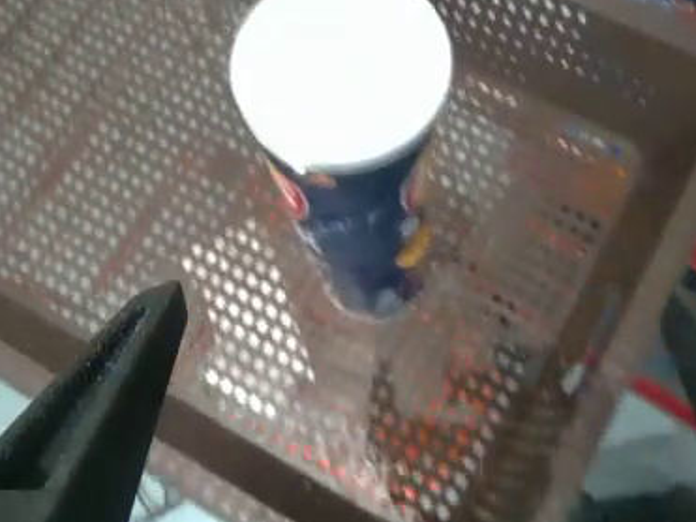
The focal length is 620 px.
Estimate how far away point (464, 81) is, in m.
0.425
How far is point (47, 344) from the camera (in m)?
0.357
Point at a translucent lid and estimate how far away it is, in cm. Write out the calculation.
Pixel: (340, 62)
Edges: (231, 83), (449, 83)
Apparent size = 449 - 231 = 218 px
True size: about 7.1 cm
Depth = focal length * true size / apparent size = 620 * 7.1 / 218 = 20.2 cm
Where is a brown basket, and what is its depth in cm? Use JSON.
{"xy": [19, 166], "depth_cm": 42.0}
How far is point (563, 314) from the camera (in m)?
0.395
